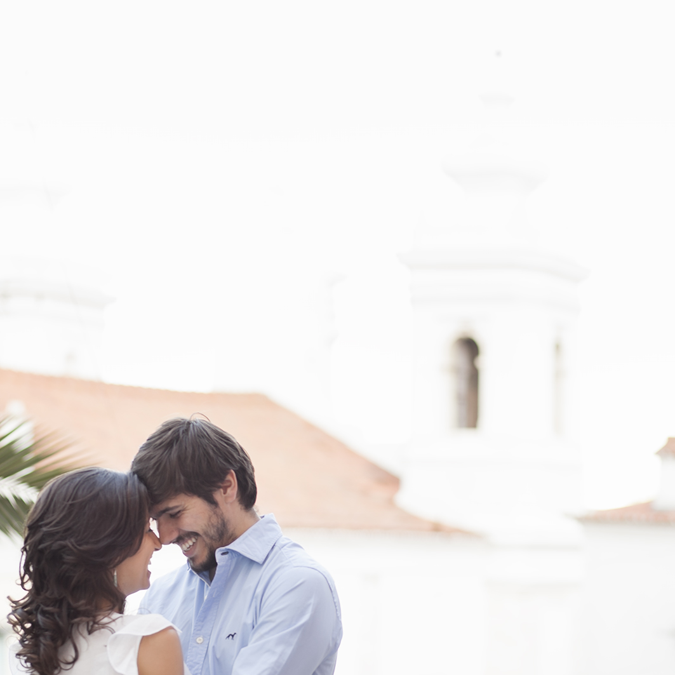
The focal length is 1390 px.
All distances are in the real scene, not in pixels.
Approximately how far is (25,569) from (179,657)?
0.34 metres

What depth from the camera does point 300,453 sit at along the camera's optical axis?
25660mm

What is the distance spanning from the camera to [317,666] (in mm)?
2798

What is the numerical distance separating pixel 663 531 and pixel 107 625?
21475mm

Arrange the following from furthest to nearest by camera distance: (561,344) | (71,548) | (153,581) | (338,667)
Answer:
(561,344)
(338,667)
(153,581)
(71,548)

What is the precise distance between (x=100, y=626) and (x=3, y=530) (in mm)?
3521

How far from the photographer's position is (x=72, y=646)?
2.65m

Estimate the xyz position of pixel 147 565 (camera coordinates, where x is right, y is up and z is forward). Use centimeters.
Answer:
(-38, -46, 279)

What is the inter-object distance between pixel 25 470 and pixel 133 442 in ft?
52.6

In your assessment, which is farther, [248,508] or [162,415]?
[162,415]

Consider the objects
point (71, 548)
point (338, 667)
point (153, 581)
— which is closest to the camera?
point (71, 548)

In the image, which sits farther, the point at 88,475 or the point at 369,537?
the point at 369,537

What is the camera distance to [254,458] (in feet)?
80.4

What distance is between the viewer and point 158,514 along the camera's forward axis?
2847mm

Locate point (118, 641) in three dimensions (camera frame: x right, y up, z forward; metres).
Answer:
(-0.42, -0.58, 2.65)

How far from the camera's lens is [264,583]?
2.83 meters

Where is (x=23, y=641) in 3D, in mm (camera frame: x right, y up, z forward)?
(-600, -581, 2657)

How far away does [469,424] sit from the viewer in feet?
84.7

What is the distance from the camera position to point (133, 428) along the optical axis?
23.2 meters

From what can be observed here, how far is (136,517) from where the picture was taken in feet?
8.84

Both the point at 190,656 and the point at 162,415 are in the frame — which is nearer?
the point at 190,656

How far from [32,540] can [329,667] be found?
680mm

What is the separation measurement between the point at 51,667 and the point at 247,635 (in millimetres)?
415
